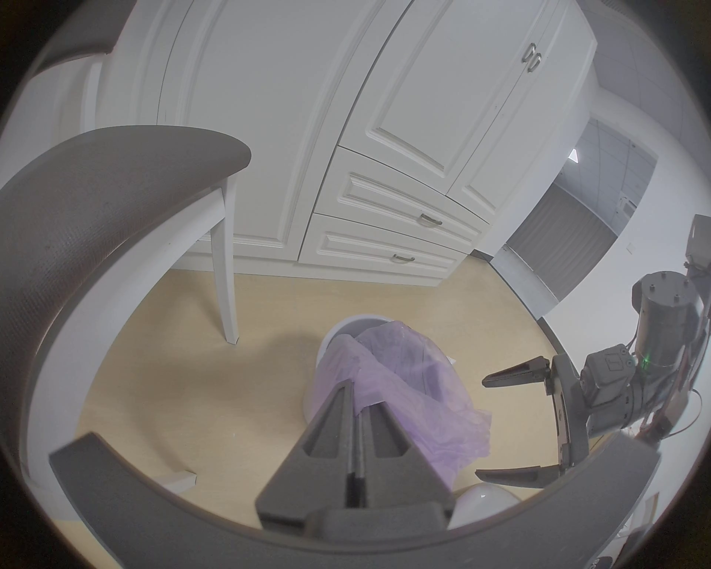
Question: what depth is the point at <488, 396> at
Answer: approx. 62.4 centimeters

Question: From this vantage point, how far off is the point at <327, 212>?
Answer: approx. 50.7 centimeters

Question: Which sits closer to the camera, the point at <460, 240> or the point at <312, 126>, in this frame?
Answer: the point at <312, 126>

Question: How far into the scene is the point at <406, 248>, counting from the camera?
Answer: approx. 72.0 centimeters

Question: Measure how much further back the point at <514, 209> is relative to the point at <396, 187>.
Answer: approx. 106.8 centimeters

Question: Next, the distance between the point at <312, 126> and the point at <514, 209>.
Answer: approx. 221.2 centimeters

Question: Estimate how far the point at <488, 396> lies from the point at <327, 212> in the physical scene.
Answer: approx. 92.3 centimeters

